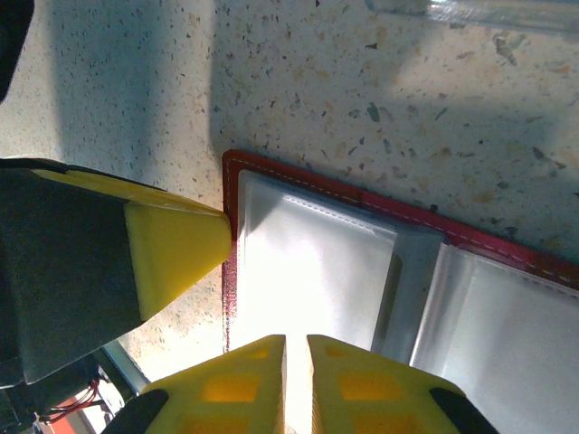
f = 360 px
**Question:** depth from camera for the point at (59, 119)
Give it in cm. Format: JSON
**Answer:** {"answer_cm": 26.3}

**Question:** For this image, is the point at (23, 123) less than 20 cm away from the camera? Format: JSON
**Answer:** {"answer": false}

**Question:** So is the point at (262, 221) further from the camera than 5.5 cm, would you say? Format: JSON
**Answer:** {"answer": true}

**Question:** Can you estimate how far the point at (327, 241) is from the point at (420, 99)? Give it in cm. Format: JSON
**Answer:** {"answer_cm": 4.8}

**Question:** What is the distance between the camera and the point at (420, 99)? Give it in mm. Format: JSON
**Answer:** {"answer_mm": 84}

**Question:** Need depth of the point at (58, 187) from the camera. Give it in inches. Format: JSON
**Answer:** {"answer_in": 3.6}

